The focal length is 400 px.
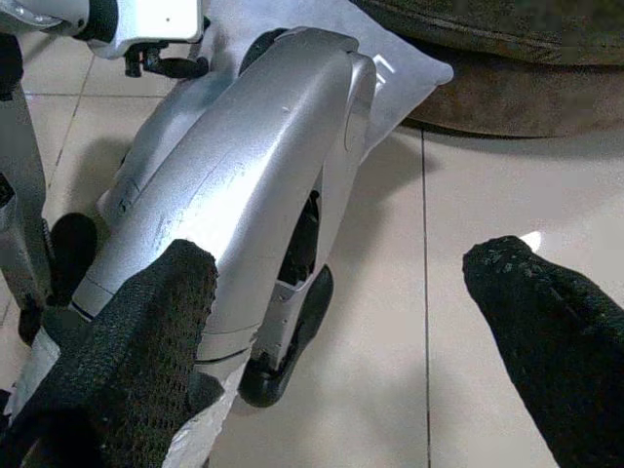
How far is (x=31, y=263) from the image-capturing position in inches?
18.03

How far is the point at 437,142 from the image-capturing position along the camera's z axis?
0.603m

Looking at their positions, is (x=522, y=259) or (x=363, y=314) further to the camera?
(x=363, y=314)

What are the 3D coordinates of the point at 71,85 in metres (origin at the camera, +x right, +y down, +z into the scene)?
(-0.418, -0.257, 0.689)

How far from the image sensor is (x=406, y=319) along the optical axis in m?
0.524

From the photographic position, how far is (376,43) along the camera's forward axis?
1.321ft

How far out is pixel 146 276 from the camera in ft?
0.254

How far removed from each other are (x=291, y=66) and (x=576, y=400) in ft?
0.683

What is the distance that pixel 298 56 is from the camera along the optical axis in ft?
0.766

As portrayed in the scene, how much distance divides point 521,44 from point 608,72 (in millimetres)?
119

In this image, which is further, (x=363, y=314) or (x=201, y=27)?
(x=363, y=314)

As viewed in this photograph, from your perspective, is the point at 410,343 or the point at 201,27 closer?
the point at 201,27

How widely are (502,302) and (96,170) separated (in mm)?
665

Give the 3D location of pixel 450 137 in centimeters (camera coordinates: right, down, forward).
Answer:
(21.6, -14.4, 60.3)

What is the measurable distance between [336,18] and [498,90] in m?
0.224

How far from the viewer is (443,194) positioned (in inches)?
22.73

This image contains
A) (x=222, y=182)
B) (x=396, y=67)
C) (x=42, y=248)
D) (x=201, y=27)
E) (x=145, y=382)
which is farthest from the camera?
(x=42, y=248)

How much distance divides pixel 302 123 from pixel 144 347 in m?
0.163

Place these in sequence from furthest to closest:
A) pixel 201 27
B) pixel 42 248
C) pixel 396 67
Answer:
pixel 42 248, pixel 396 67, pixel 201 27

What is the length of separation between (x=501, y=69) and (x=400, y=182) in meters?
0.196

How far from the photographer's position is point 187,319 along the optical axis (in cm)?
8.3

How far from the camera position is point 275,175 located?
18.9cm

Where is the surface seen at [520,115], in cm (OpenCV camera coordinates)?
(28.2, -15.6, 52.6)
